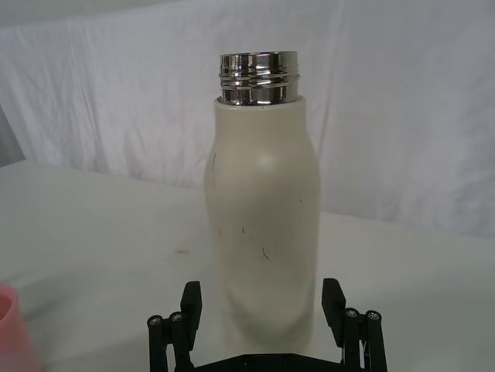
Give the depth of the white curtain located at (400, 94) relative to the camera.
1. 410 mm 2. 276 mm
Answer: 1
